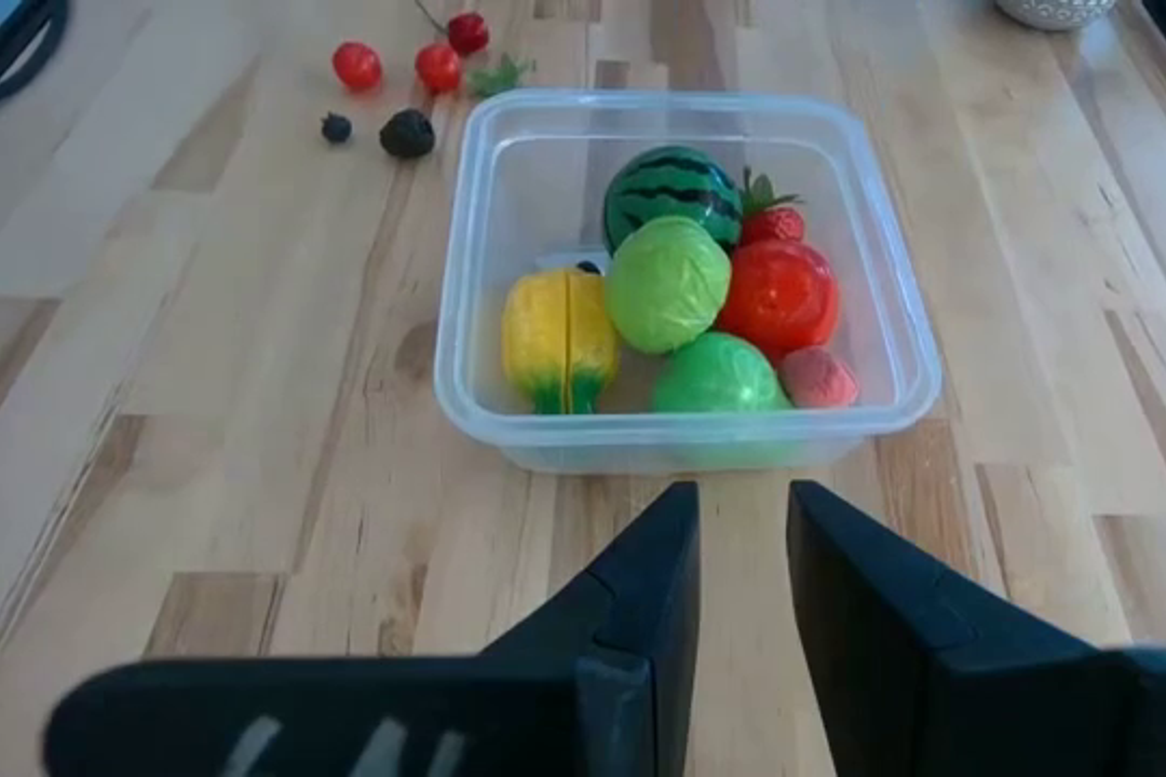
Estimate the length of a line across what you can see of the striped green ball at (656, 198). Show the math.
True span ≈ 5.8 cm
Edges: (604, 200), (738, 197)
Span in pixels = √((738 − 604)² + (200 − 197)²) = 134 px
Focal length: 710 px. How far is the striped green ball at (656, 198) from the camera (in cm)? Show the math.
Depth = focal length × true span / span in pixels = 710 × 5.8 / 134 = 30.7 cm
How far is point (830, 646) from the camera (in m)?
0.083
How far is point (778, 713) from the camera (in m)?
0.244
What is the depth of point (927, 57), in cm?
48.2
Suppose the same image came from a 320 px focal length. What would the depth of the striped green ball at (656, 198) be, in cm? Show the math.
Depth = focal length × true span / span in pixels = 320 × 5.8 / 134 = 13.9 cm
